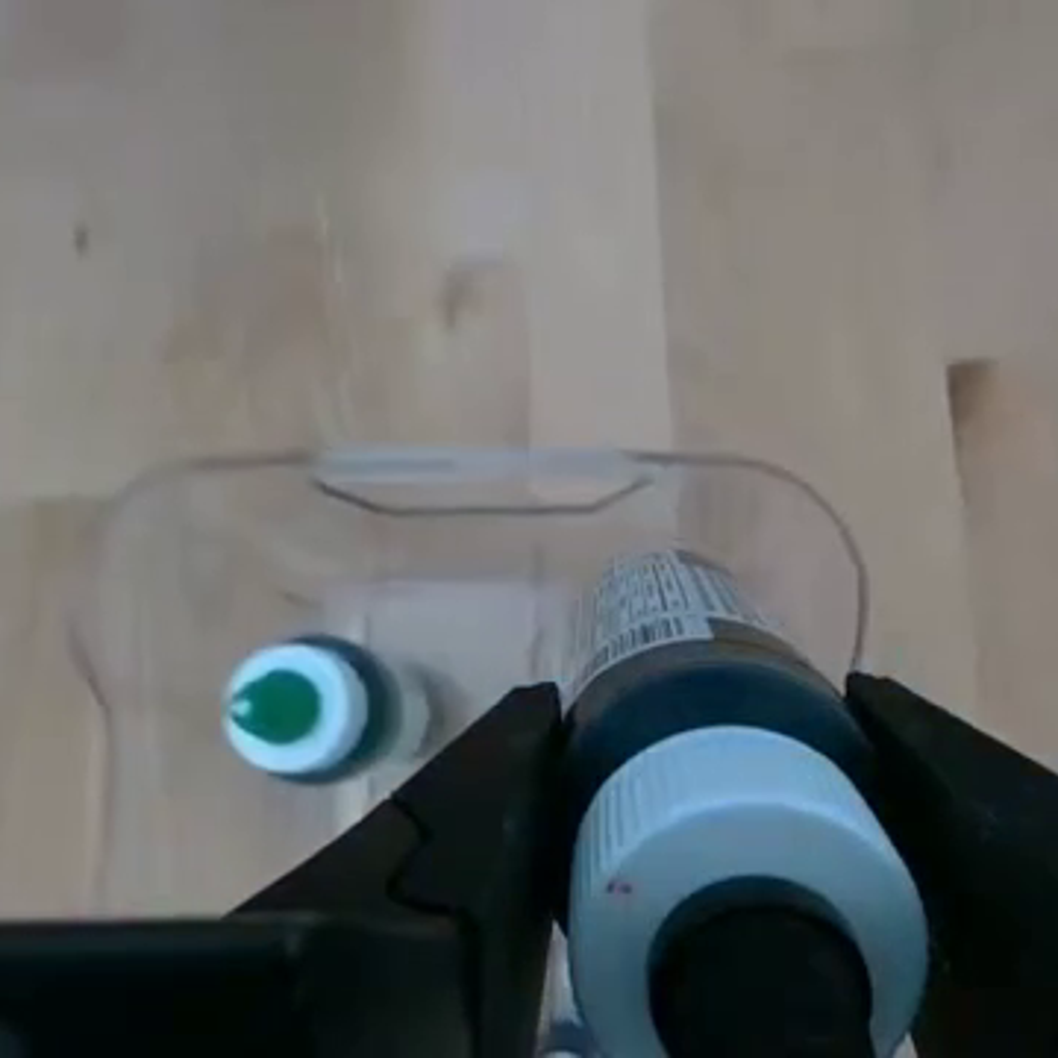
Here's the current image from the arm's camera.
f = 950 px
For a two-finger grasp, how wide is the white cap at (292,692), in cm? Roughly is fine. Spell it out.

Three centimetres.

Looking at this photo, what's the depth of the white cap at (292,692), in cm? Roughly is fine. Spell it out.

Twenty centimetres.

